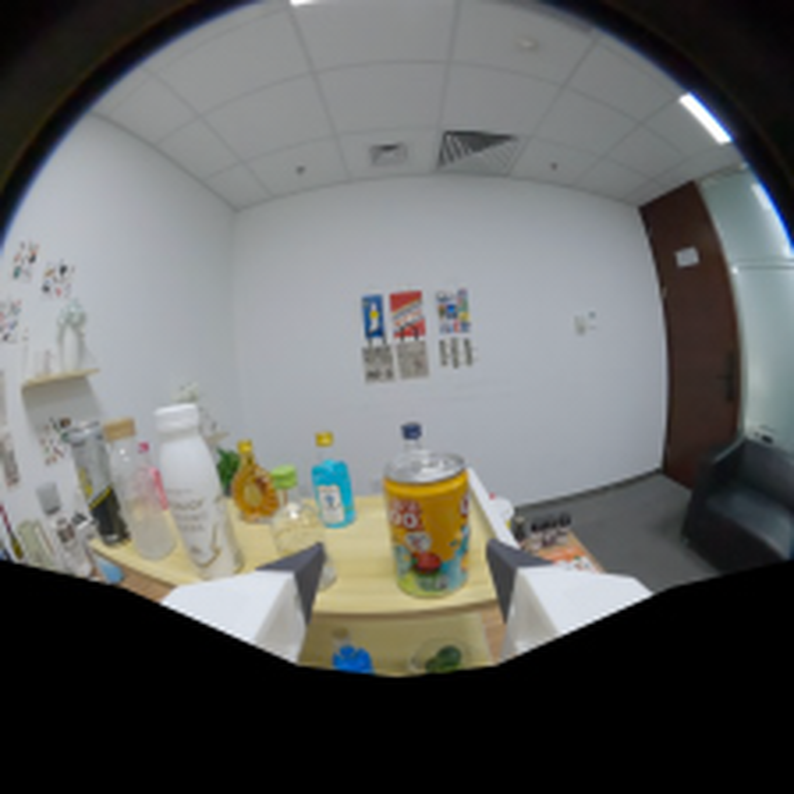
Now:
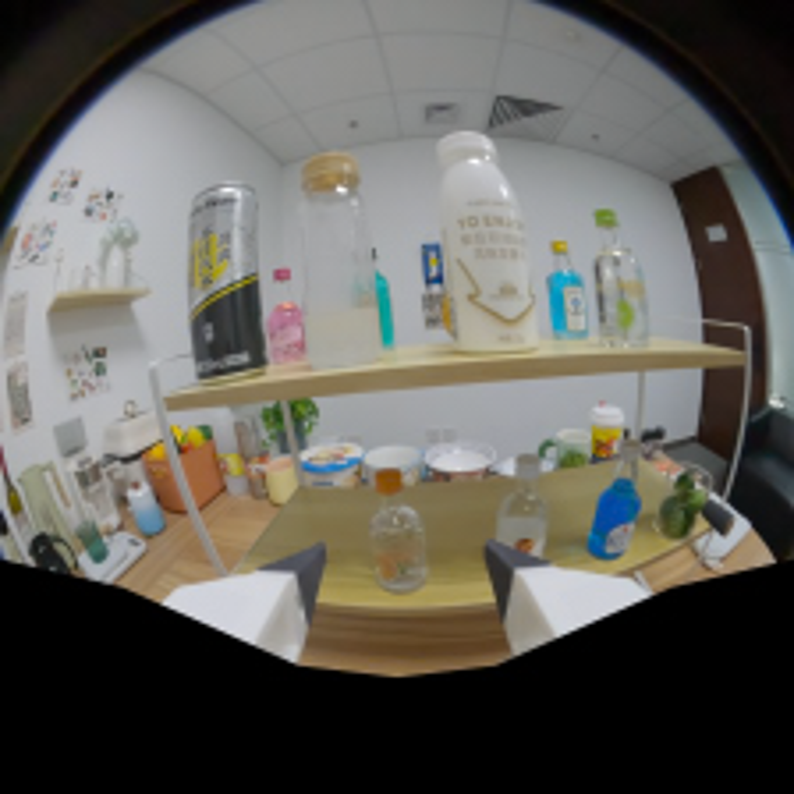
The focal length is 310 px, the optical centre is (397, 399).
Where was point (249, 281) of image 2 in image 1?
[107, 493]
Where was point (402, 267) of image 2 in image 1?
[344, 321]
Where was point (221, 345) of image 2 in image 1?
[104, 529]
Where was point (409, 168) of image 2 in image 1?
[355, 215]
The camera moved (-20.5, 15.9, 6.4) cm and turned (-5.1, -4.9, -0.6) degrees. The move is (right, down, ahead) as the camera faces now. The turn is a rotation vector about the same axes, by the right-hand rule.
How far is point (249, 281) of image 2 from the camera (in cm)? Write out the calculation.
Same point in image 1: (107, 493)
Lens distortion: too large to triangulate
Depth ≈ 17.8 cm
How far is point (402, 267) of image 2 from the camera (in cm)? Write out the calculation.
Same point in image 1: (344, 321)
Lens distortion: too large to triangulate
Depth ≈ 185.9 cm
